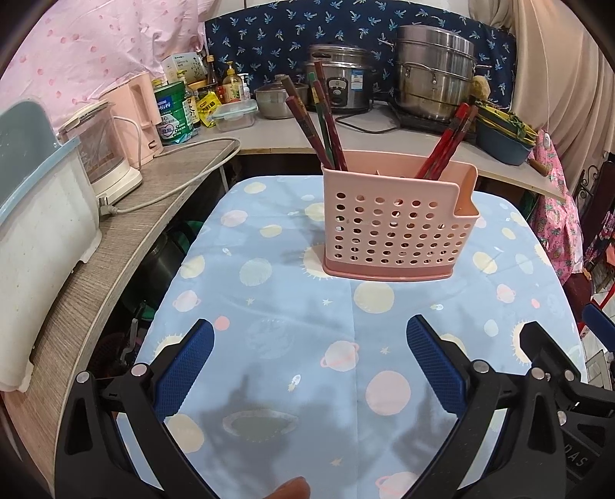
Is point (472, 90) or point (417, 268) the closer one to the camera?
point (417, 268)

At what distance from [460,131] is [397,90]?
59.7 centimetres

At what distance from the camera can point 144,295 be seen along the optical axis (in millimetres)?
449

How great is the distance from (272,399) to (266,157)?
546 mm

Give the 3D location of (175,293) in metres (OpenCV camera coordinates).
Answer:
(-0.185, 0.063, 0.290)

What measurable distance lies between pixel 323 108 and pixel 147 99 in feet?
1.57

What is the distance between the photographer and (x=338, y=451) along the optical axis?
15.7 cm

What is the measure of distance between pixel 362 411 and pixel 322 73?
33.7cm

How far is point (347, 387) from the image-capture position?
20.3cm

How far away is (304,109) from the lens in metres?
0.16

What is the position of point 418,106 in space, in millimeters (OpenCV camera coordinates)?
(344, -445, 580)

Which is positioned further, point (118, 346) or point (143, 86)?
point (118, 346)

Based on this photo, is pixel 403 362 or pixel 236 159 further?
pixel 236 159

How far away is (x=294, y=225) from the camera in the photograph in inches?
14.72

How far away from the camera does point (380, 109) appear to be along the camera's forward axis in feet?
2.61

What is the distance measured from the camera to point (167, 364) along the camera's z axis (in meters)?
0.07

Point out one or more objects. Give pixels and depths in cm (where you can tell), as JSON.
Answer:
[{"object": "pink perforated utensil holder", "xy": [396, 227], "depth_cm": 23.4}, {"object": "kettle", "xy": [104, 154]}, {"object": "white bin", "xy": [39, 230]}, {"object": "rice cooker", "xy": [342, 83], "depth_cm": 62.1}, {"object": "blue planet-print cloth", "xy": [308, 346], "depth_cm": 23.8}, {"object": "steel steamer pot", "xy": [434, 77], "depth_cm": 46.8}]

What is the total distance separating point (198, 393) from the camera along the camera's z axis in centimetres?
19.8
